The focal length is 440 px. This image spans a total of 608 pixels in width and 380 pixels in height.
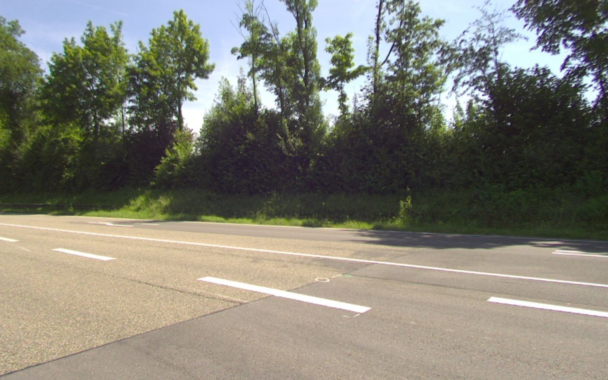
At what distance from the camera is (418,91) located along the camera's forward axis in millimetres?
20830

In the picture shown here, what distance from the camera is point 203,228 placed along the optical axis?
669 inches

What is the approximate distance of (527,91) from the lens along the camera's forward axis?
18.9m

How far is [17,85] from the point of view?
46.3m

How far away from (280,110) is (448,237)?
17.6 m

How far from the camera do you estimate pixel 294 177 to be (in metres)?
23.9

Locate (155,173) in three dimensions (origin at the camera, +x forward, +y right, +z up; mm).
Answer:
(32816, -11367, 1190)

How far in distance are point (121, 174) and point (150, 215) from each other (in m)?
8.97

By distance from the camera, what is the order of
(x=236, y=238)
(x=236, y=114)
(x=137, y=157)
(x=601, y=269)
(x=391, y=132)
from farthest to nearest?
(x=137, y=157) > (x=236, y=114) > (x=391, y=132) > (x=236, y=238) > (x=601, y=269)

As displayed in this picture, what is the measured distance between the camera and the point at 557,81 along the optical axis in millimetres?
18288

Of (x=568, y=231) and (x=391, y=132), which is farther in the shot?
(x=391, y=132)

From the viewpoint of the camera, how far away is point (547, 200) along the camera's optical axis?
16689mm

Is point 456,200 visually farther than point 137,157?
No

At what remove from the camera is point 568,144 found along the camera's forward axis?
17.4 m

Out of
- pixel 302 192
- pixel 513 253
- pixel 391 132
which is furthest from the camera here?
pixel 302 192

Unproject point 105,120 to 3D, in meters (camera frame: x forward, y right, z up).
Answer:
(33.43, -15.59, 5.30)

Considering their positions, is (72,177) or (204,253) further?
(72,177)

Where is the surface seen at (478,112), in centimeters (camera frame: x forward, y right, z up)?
(2008, 761, 329)

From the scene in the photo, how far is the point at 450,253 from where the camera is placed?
31.5ft

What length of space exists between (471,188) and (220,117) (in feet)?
49.4

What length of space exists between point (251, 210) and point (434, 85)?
11061mm

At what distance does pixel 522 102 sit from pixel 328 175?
8.91 meters

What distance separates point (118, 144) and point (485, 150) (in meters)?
27.9
